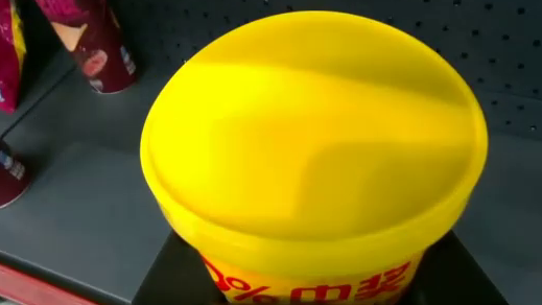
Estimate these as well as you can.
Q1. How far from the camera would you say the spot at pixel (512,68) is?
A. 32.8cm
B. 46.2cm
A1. A

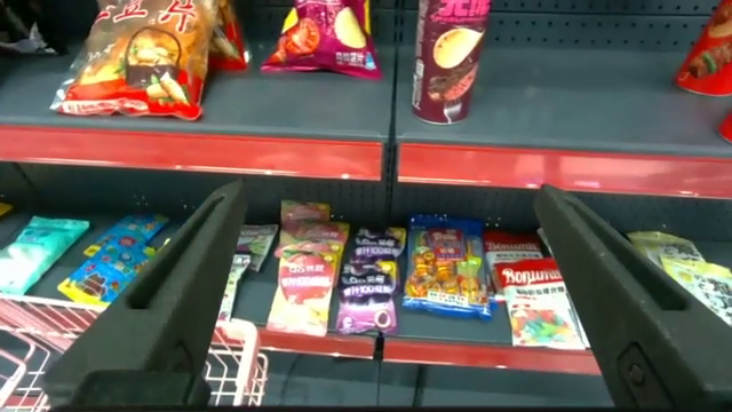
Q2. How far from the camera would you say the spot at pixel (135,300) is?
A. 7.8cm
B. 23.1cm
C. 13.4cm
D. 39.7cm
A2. A

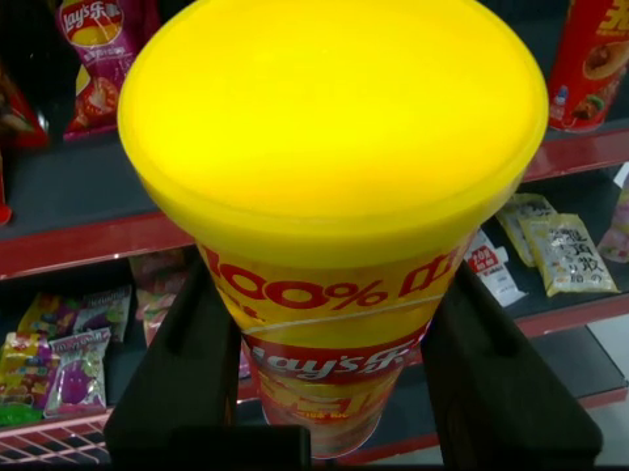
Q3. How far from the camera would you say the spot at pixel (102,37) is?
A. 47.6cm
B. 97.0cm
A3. A

